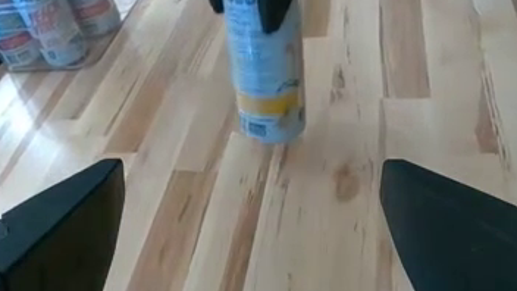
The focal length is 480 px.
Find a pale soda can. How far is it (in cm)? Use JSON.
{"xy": [260, 52], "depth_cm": 34.1}
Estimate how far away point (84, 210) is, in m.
0.081
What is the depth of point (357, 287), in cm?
31.4
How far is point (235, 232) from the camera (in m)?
0.370
